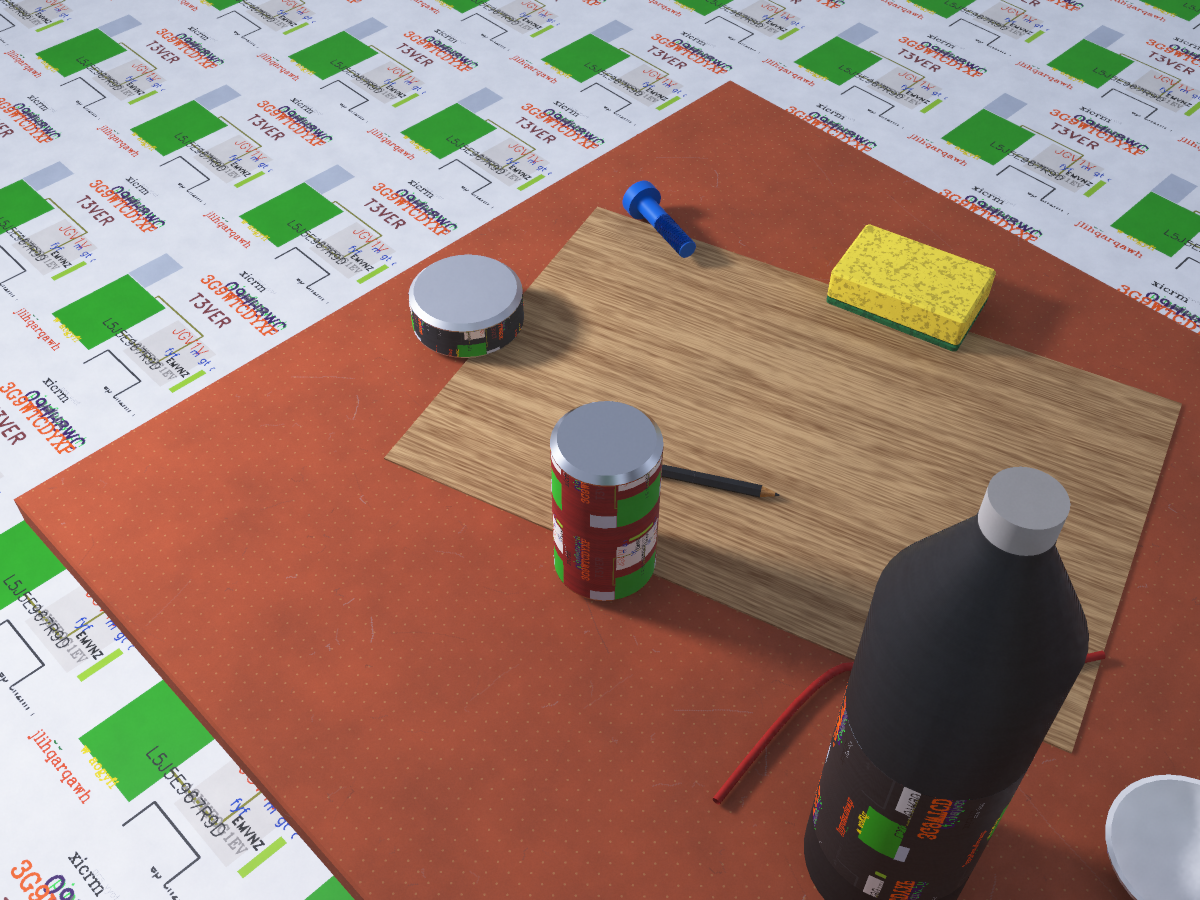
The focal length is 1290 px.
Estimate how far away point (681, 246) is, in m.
1.02
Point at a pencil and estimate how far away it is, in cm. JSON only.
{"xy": [716, 482], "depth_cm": 87.3}
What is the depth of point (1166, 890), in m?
0.69
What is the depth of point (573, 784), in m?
0.74
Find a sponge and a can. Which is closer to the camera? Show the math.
Sponge: pixel (910, 287), depth ~ 96.8 cm
Can: pixel (605, 498), depth ~ 73.6 cm
Compare the depths: 73.6 < 96.8
Answer: can
